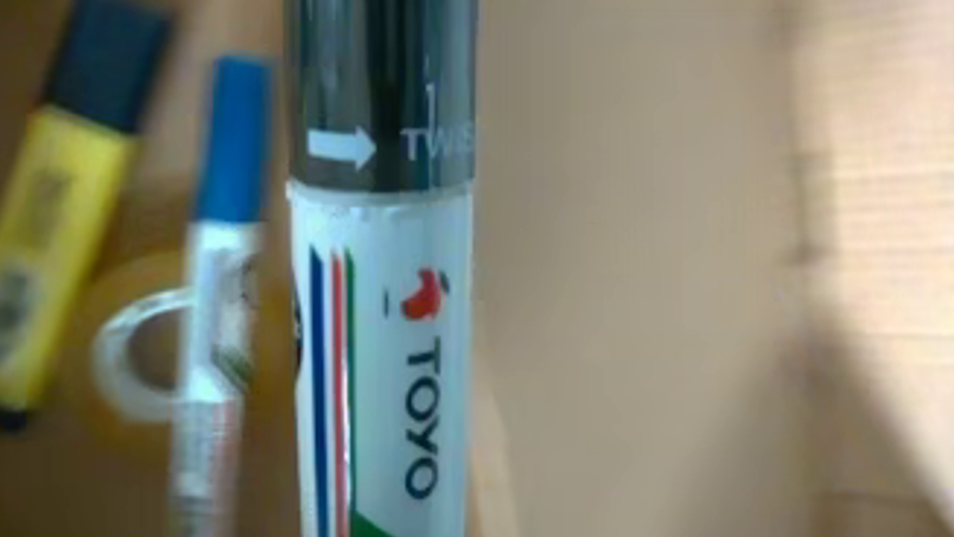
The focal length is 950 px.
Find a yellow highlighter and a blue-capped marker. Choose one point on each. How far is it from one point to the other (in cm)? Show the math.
Yellow highlighter: pixel (86, 121), depth ≈ 23.7 cm
Blue-capped marker: pixel (229, 217), depth ≈ 24.0 cm
Offset across the image ≈ 4.3 cm
Depth offset = 24.0 - 23.7 = 0.3 cm
Straight-line distance = √(offset across the image² + depth offset²) = √(4.3² + 0.3²) = 4.3 cm
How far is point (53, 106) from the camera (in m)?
0.235
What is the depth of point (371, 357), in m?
0.072
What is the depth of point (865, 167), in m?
0.251
